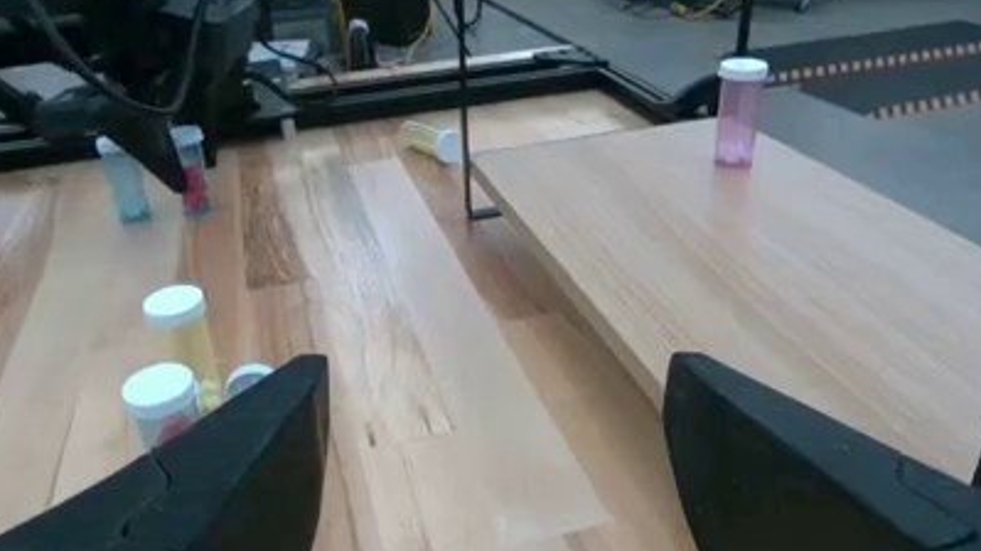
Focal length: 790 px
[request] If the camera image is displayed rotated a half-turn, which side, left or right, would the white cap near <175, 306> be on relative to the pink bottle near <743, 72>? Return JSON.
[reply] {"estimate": "right"}
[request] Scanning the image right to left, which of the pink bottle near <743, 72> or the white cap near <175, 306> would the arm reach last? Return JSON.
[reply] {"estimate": "the white cap"}
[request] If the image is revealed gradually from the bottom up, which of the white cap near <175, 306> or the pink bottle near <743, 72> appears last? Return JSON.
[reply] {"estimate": "the pink bottle"}
